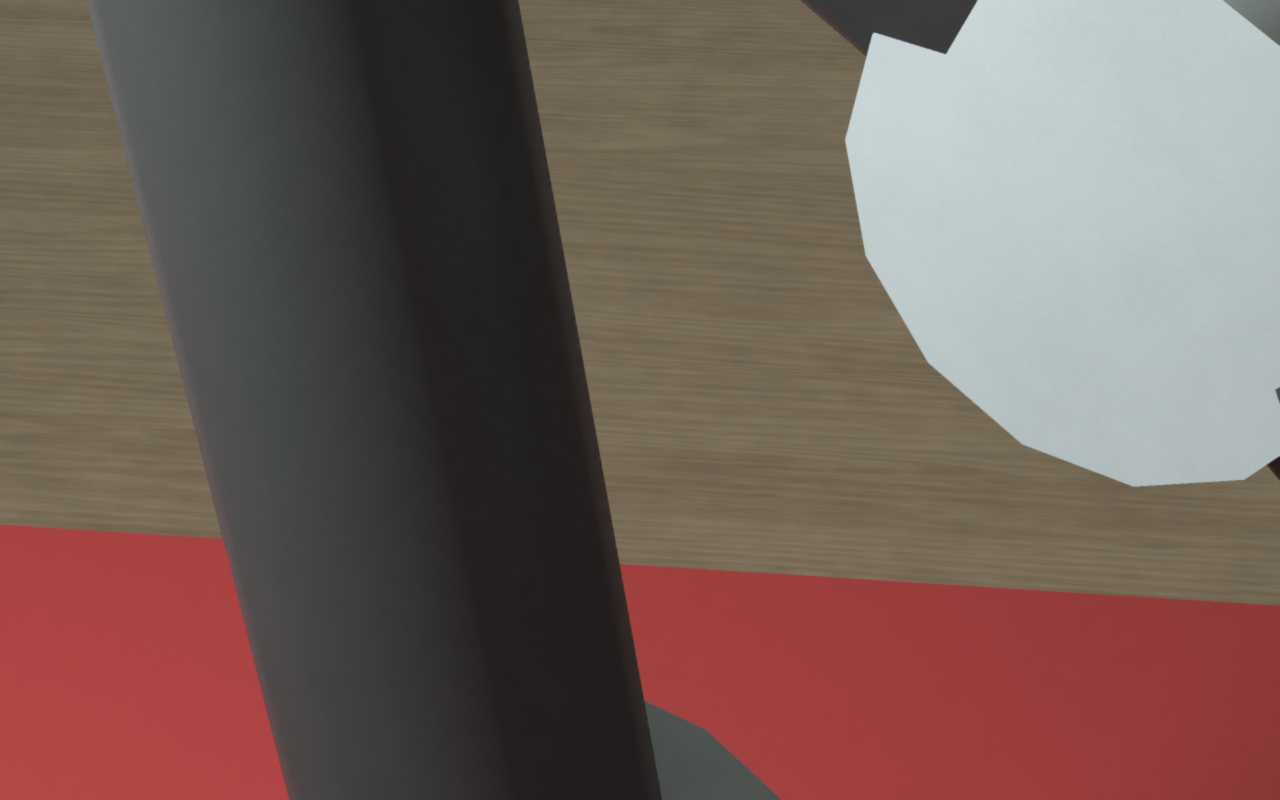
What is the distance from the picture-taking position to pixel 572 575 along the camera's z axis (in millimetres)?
603

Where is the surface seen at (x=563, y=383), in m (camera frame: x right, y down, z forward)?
(-0.016, -0.003, 0.591)

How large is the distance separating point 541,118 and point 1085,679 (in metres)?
1.901

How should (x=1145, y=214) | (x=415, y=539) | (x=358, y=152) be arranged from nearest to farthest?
(x=1145, y=214), (x=358, y=152), (x=415, y=539)

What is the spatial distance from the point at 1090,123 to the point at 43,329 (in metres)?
2.124

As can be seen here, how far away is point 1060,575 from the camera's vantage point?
2.224 metres

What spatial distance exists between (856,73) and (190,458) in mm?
911

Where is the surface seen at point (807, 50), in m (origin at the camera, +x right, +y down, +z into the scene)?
(0.176, -0.366, 2.982)

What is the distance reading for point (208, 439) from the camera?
0.587 m

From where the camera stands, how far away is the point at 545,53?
2.981 metres

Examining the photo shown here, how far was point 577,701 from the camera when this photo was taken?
0.611 m

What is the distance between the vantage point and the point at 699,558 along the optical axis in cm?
224.7

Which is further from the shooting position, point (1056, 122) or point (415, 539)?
point (415, 539)

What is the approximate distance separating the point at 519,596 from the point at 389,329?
7.0 centimetres

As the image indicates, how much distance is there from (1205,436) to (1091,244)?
0.135ft

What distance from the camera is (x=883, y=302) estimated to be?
256.3 cm

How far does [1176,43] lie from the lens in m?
0.486

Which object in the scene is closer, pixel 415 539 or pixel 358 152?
pixel 358 152

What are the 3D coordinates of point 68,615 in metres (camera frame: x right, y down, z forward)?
(-0.212, 0.080, 1.054)

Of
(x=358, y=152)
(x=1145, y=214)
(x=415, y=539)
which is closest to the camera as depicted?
(x=1145, y=214)

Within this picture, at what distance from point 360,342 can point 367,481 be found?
0.031 meters

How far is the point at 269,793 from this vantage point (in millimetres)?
971
